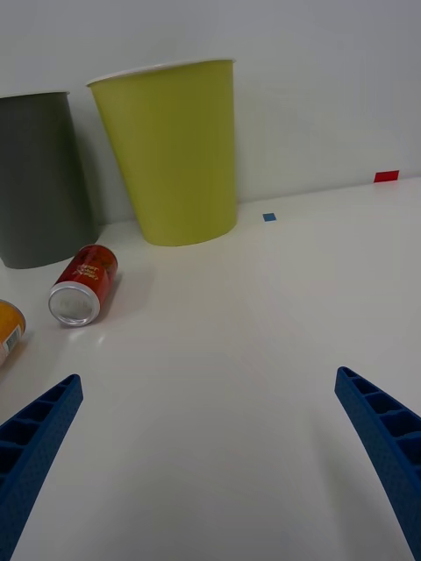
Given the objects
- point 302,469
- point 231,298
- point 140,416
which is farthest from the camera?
point 231,298

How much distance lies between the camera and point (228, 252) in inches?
18.41

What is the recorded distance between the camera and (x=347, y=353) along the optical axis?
268mm

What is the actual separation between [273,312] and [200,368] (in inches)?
3.79

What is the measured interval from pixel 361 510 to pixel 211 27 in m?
0.612

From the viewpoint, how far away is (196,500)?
0.187 m

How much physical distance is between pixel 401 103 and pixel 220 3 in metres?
0.341

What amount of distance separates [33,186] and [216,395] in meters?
0.405

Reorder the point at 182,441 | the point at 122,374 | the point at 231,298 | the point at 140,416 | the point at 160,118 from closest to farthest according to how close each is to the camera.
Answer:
the point at 182,441 < the point at 140,416 < the point at 122,374 < the point at 231,298 < the point at 160,118

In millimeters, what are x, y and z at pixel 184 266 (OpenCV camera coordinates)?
(-32, -19, 452)

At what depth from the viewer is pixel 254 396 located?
0.245 m

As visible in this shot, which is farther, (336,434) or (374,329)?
(374,329)

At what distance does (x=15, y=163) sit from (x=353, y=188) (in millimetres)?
559

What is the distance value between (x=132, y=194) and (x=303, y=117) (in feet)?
1.070

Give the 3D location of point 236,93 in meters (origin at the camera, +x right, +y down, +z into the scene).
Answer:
(0.045, -0.311, 0.564)

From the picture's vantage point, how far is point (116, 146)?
0.468 meters

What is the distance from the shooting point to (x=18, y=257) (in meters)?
0.525

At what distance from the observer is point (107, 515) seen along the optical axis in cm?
18.7

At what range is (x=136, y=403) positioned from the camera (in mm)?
255

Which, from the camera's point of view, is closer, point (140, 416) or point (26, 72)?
point (140, 416)

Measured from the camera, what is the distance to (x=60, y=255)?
0.537 metres

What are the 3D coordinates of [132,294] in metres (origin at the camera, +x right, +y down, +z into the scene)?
(-0.091, 0.016, 0.405)

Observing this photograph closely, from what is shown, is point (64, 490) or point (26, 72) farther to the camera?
point (26, 72)
